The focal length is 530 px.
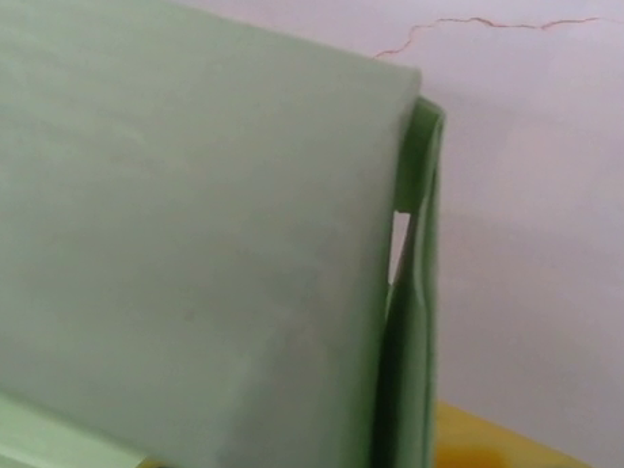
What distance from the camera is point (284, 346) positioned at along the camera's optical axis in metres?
0.135

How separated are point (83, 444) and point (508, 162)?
146 millimetres

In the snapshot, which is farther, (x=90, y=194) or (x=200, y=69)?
(x=200, y=69)

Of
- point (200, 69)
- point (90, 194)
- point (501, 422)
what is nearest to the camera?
point (501, 422)

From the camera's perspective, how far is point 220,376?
13.6 centimetres

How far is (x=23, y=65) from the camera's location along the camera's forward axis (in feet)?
0.597

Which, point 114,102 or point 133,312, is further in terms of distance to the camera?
point 114,102

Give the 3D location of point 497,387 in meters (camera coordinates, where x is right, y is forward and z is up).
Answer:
(0.049, 0.139, -0.041)

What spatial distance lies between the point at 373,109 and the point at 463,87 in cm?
3.5

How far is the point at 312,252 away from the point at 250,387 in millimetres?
38

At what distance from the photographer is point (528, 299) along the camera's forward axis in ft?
0.488

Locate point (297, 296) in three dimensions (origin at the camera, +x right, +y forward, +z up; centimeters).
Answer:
(-0.3, 14.0, -1.6)

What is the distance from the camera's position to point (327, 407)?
8.2cm

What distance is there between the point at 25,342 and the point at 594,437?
0.148 m

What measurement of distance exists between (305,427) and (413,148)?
11.3 cm

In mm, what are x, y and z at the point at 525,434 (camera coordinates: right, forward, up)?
(55, 134, -52)

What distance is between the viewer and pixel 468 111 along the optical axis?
17.5 centimetres

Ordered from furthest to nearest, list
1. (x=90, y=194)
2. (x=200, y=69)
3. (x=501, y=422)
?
(x=200, y=69) → (x=90, y=194) → (x=501, y=422)

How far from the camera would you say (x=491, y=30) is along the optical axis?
19.0 cm

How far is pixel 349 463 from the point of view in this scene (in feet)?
0.219

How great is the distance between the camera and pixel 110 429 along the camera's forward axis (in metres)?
0.135

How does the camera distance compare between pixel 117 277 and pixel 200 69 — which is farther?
pixel 200 69

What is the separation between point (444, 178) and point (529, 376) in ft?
0.208
